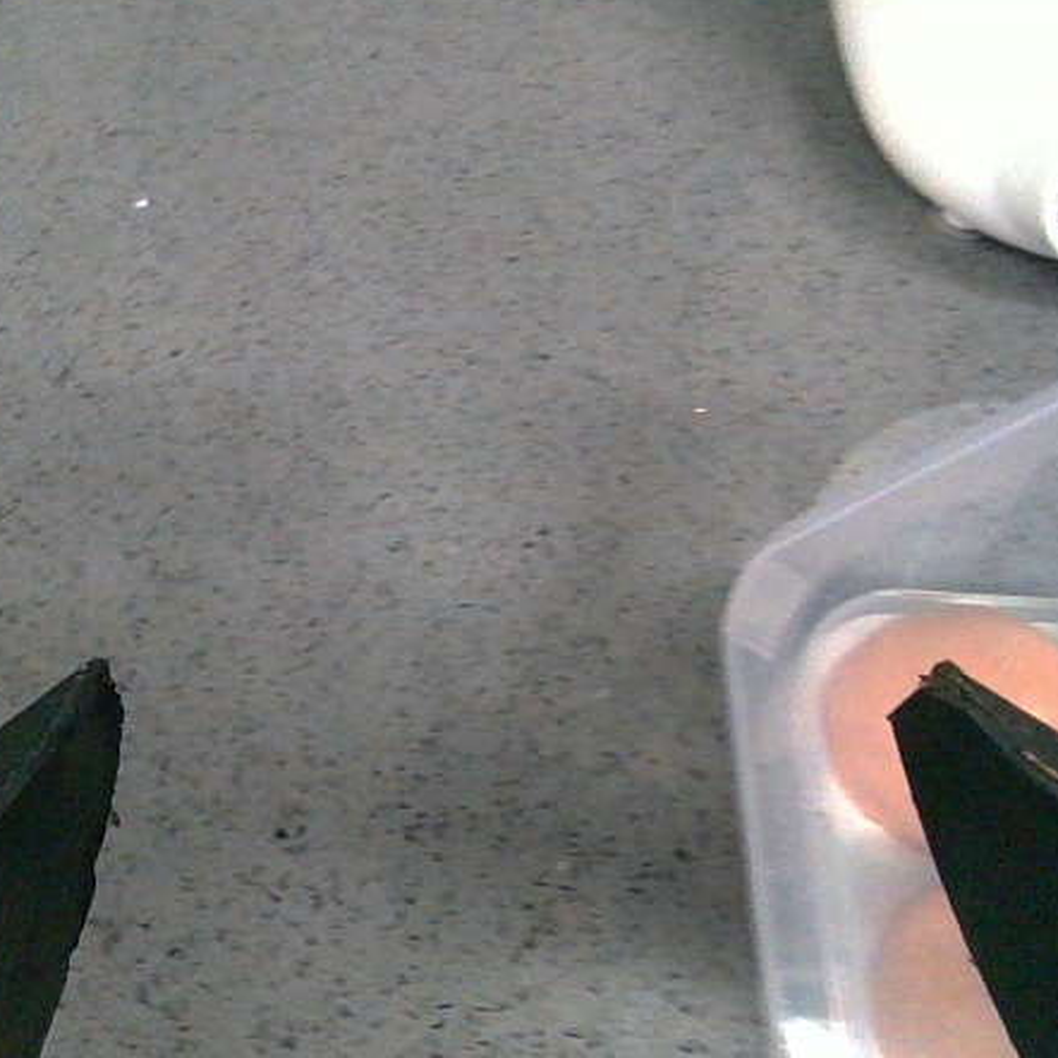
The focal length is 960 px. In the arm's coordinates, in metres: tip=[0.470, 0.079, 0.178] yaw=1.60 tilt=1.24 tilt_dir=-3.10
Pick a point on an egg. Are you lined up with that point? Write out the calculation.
Egg: pixel (1006, 652)
Going straight down, the gripper lands at: (480, 973)
Offset right in the image ≈ 0.083 m
Offset up in the image ≈ 0.031 m
Image right, in the arm's axes = (cos(yaw), sin(yaw)) = (cos(1.60), sin(1.60)) = (-0.029, 1.000)
Image up, in the arm's axes = (-sin(yaw), cos(yaw)) = (-1.000, -0.029)
Move = offset right · image right + offset up · image up = 0.083 · (-0.029, 1.000) + 0.031 · (-1.000, -0.029) = (-0.033, 0.082) m
New position = tip + move = (0.470, 0.079) + (-0.033, 0.082) = (0.437, 0.161) m
Distance to move = √((-0.033)² + 0.082²) = 0.088 m
Lined up (within 0.02 m)? 0.088 ≥ 0.02, so no
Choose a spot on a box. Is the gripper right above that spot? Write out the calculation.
Box: pixel (1049, 518)
Going straight down, the gripper lands at: (480, 973)
Offset right in the image ≈ 0.148 m
Offset up in the image ≈ 0.105 m
Image right, in the arm's axes = (cos(yaw), sin(yaw)) = (cos(1.60), sin(1.60)) = (-0.029, 1.000)
Image up, in the arm's axes = (-sin(yaw), cos(yaw)) = (-1.000, -0.029)
Move = offset right · image right + offset up · image up = 0.148 · (-0.029, 1.000) + 0.105 · (-1.000, -0.029) = (-0.109, 0.145) m
New position = tip + move = (0.470, 0.079) + (-0.109, 0.145) = (0.361, 0.224) m
Distance to move = √((-0.109)² + 0.145²) = 0.181 m
Lined up (within 0.02 m)? 0.181 ≥ 0.02, so no
